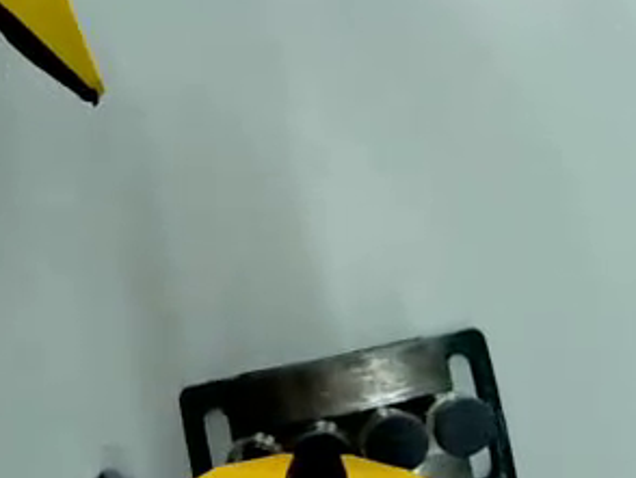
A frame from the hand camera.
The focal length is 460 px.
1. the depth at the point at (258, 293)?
206 mm
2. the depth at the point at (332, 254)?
212 mm
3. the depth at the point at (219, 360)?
196 mm
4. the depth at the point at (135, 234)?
217 mm
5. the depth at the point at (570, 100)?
242 mm
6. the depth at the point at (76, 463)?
178 mm
